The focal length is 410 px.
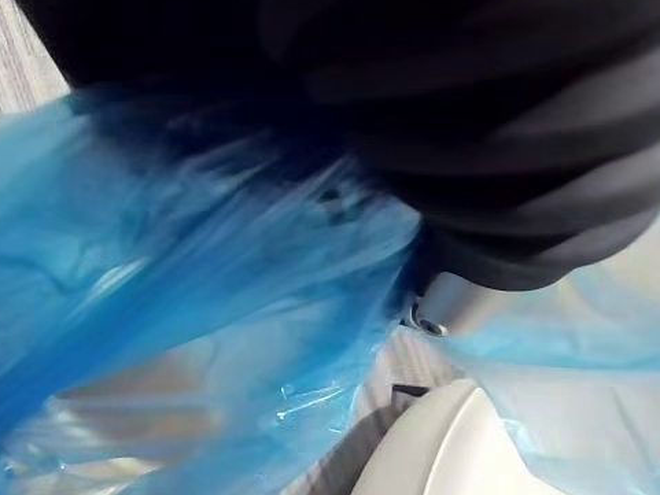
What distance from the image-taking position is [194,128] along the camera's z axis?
0.090 meters

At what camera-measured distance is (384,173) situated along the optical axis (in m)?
0.066

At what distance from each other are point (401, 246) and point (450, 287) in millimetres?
14

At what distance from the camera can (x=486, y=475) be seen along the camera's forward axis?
2.018ft

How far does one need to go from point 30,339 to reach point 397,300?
0.292 feet

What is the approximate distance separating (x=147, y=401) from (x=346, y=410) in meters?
0.056

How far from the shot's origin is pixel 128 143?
0.093 metres

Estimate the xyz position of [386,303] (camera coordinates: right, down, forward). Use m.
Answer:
(0.014, 0.014, 0.101)

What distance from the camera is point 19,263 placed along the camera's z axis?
3.61 inches

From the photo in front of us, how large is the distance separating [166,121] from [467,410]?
2.559 ft

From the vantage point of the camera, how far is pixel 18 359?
0.304 feet

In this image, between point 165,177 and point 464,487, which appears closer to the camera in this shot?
point 165,177

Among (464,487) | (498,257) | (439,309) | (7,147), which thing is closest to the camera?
(498,257)

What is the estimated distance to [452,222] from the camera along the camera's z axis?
64mm

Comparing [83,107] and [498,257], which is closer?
[498,257]

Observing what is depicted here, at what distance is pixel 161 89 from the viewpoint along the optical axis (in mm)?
90

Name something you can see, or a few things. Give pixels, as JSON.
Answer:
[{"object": "bag", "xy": [133, 347]}]

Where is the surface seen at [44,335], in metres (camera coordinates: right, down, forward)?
(-0.069, 0.021, 0.094)
